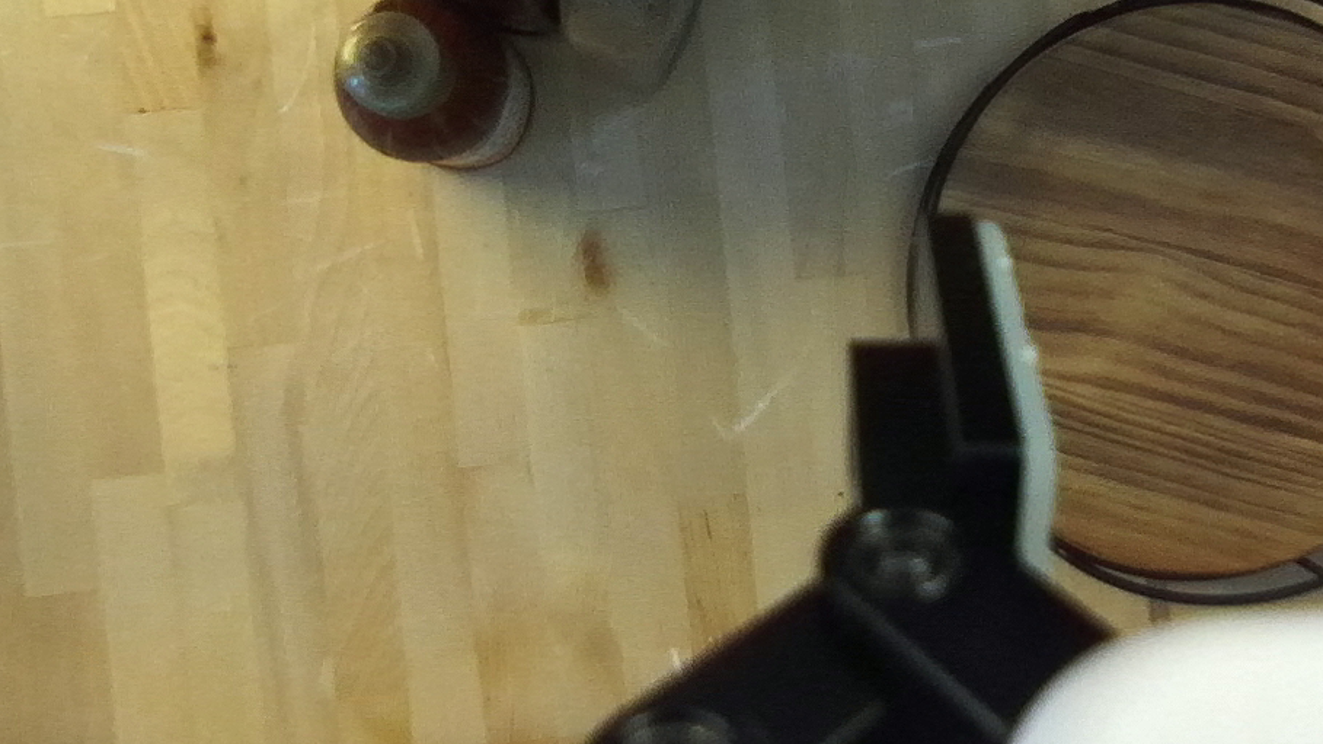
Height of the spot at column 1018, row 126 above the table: 23 mm.
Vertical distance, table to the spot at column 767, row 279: 0 mm.
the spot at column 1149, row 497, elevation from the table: 27 mm.
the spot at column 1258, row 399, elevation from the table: 27 mm.
